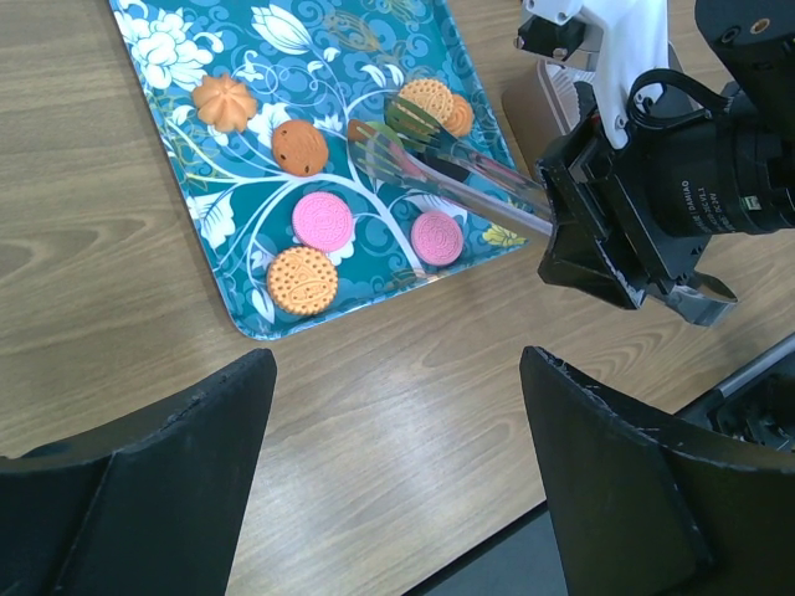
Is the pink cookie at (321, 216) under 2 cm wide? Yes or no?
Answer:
No
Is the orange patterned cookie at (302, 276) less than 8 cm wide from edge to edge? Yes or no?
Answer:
Yes
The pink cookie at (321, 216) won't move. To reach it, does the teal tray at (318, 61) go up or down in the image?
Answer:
Down
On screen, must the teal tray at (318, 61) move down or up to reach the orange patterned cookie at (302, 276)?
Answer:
Down
